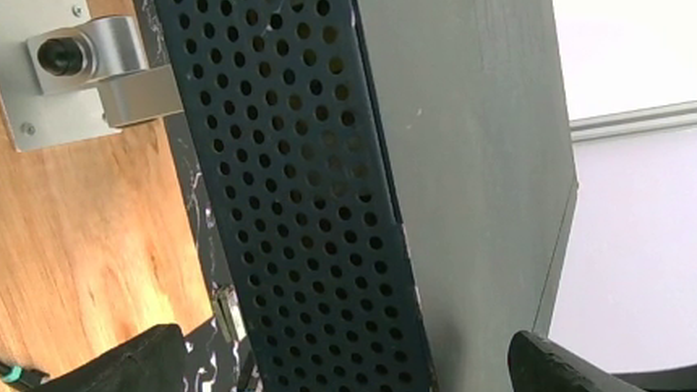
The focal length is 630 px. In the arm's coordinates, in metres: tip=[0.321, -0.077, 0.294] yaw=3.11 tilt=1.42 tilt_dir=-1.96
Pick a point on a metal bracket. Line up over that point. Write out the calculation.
Metal bracket: at (76, 62)
Going straight down, the gripper lands at: (346, 343)
Error right in the picture ~ 0.100 m (as if seen from straight overhead; perspective puts the point's pixel left of the landing spot)
Error up in the picture ~ 0.207 m
Picture right, in the arm's axes = (cos(yaw), sin(yaw)) = (cos(3.11), sin(3.11)) = (-1.000, 0.032)
Picture up, in the arm's axes = (-sin(yaw), cos(yaw)) = (-0.032, -1.000)
Move = error right * picture right + error up * picture up = 0.100 * (-1.000, 0.032) + 0.207 * (-0.032, -1.000) = (-0.107, -0.204) m
New position = tip + move = (0.321, -0.077) + (-0.107, -0.204) = (0.214, -0.281) m
Distance to move = sqrt((-0.107)**2 + (-0.204)**2) = 0.230 m
Lined up to begin with (within 0.02 m)? 0.230 >= 0.02, so no
